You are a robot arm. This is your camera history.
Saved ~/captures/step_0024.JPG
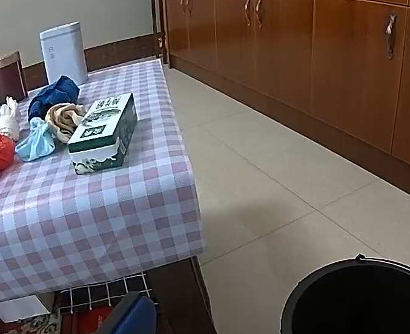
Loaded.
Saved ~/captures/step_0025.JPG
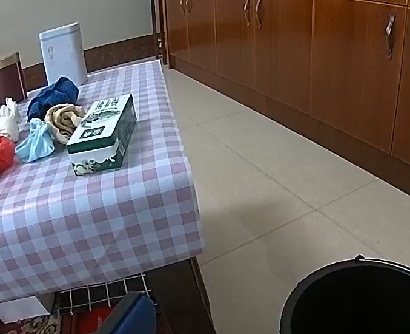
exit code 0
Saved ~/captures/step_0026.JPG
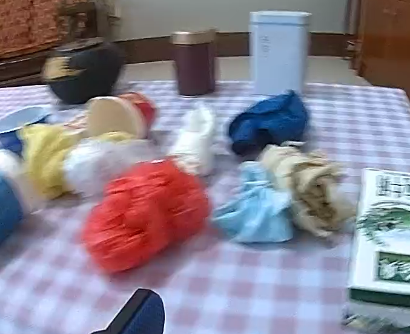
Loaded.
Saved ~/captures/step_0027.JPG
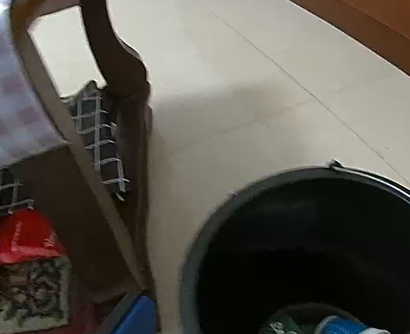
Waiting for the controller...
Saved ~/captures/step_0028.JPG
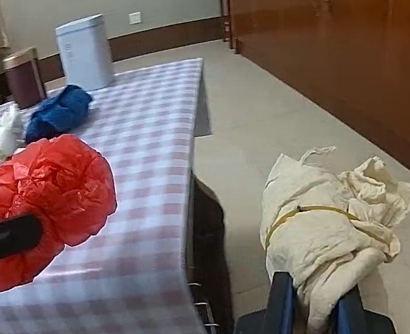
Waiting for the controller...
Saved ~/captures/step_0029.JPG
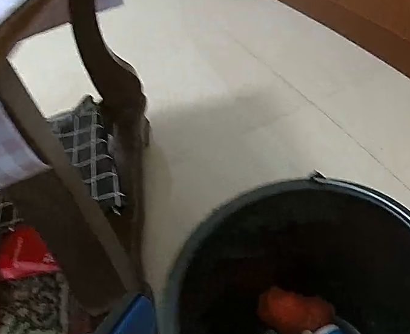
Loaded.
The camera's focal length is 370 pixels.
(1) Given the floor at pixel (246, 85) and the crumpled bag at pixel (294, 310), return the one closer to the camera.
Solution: the crumpled bag
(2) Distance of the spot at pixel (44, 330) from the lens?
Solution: 0.446 m
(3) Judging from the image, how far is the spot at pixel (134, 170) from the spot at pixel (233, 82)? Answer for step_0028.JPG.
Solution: 1.627 m
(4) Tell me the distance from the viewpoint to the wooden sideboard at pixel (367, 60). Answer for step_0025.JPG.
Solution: 0.978 m
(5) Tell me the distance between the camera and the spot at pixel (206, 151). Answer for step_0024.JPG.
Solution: 1.397 m
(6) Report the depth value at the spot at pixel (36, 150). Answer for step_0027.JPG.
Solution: 0.263 m
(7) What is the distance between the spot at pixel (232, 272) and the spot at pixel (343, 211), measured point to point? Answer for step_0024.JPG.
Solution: 0.370 m
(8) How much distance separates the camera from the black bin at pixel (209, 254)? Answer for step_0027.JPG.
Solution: 0.308 m
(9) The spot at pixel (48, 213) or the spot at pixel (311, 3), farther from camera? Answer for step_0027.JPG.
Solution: the spot at pixel (311, 3)
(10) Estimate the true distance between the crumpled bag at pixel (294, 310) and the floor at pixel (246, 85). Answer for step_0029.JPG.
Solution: 0.621 m
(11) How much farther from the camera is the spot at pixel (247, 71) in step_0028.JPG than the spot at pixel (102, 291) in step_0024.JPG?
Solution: 1.389 m
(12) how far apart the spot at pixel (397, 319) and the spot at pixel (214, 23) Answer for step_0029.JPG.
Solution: 1.129 m
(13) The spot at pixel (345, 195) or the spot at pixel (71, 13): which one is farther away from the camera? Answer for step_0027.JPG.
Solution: the spot at pixel (71, 13)
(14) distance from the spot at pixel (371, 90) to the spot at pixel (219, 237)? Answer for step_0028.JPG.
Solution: 0.710 m
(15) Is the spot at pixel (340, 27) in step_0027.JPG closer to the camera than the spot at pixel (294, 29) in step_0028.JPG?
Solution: yes
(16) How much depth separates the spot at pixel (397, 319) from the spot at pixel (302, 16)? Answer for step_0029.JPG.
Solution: 0.823 m
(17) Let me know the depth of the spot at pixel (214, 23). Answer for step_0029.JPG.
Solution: 1.233 m
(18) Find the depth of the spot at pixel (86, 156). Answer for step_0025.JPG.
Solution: 0.370 m
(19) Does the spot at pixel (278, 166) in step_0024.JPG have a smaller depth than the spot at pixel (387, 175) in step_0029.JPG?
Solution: no
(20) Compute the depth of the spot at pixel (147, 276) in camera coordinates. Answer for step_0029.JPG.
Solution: 0.587 m
